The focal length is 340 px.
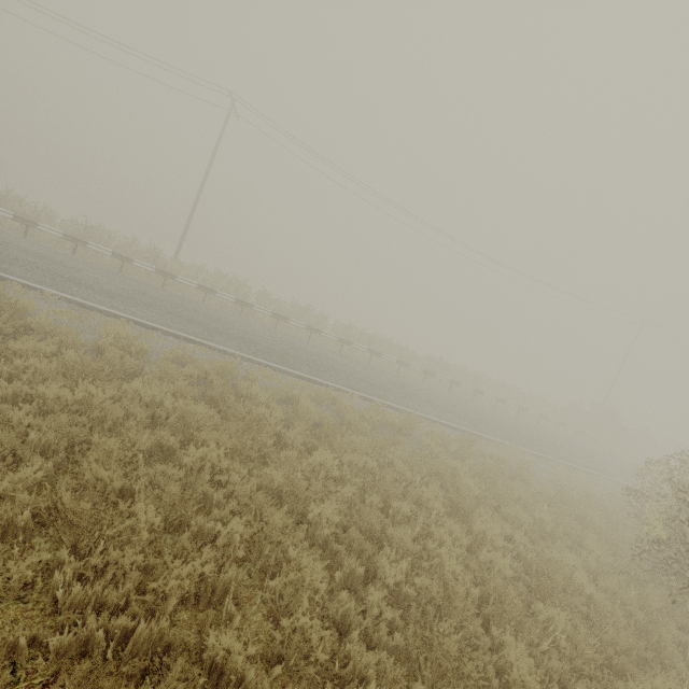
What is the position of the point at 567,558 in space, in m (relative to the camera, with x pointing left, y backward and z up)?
(-4.32, -6.66, -4.13)

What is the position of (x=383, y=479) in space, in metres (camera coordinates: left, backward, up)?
(-0.77, -6.74, -2.64)

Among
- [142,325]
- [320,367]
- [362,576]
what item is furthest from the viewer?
[320,367]

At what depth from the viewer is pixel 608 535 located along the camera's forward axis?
8594 millimetres

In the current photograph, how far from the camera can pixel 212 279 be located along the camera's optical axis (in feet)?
72.6

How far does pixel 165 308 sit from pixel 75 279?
9.41 ft

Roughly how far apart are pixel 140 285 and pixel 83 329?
721 cm

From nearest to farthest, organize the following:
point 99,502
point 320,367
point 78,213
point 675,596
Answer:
point 99,502 → point 675,596 → point 320,367 → point 78,213

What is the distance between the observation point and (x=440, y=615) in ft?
14.8

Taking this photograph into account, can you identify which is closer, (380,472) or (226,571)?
(226,571)

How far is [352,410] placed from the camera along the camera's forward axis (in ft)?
32.5

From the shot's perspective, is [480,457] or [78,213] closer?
[480,457]

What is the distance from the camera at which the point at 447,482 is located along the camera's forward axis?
826 centimetres

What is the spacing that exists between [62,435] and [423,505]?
19.8 ft

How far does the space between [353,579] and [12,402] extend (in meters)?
5.68

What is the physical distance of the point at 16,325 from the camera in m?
6.91

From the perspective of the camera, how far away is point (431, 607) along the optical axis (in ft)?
13.8

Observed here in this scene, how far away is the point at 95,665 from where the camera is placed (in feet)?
9.07

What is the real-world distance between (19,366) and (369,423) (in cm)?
739

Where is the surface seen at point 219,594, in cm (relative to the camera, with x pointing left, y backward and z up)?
(130, -358, -260)

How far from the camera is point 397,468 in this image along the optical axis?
311 inches

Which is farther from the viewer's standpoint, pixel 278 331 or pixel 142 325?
pixel 278 331
